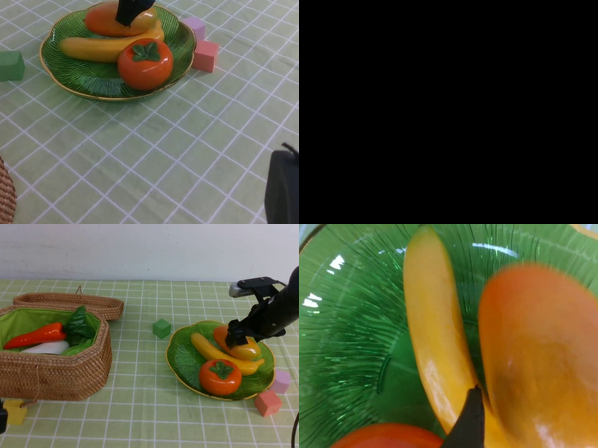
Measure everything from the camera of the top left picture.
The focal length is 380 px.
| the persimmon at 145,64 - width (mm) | 88 |
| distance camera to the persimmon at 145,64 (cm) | 58.7 |
